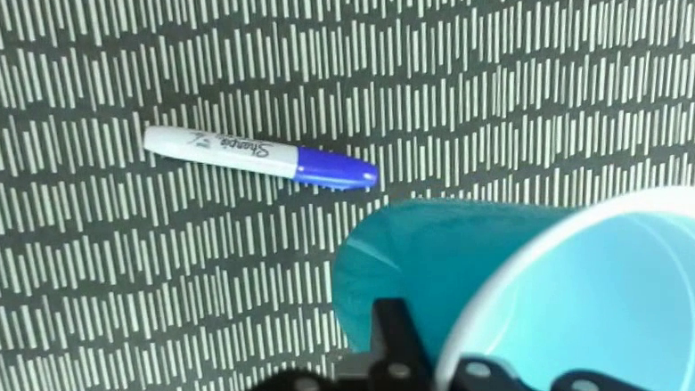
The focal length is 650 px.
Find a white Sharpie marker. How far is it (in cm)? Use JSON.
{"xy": [313, 166], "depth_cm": 37.6}
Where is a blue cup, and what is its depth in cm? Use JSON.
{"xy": [653, 289], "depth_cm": 18.6}
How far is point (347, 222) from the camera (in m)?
0.41
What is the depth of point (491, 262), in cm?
13.5
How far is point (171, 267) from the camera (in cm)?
39.0
